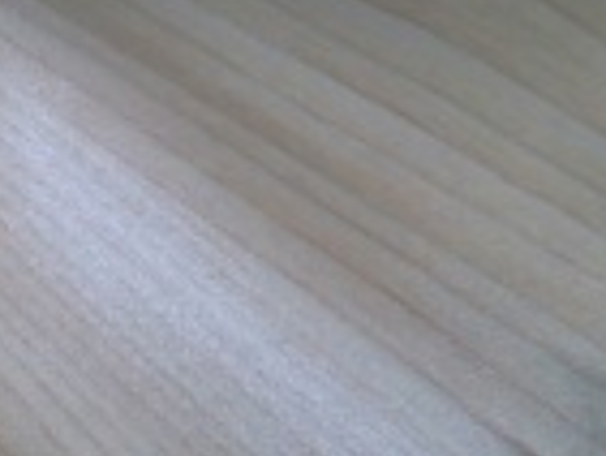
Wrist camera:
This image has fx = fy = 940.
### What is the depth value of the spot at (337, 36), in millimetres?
Approx. 135 millimetres.

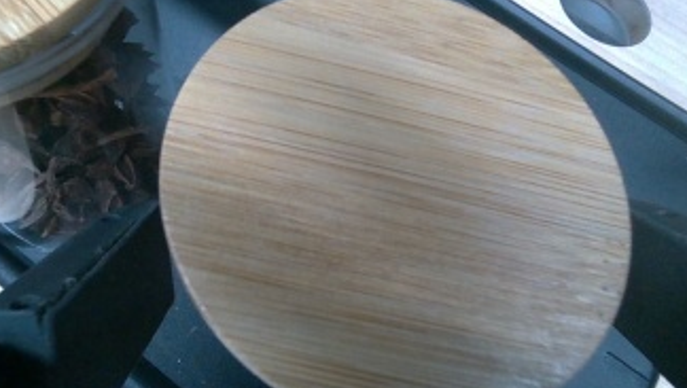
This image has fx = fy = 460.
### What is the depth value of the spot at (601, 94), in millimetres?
Approx. 191 millimetres.

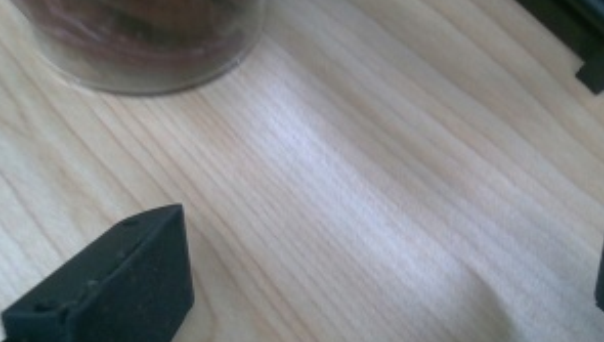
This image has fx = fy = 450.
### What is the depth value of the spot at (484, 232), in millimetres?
Approx. 114 millimetres.

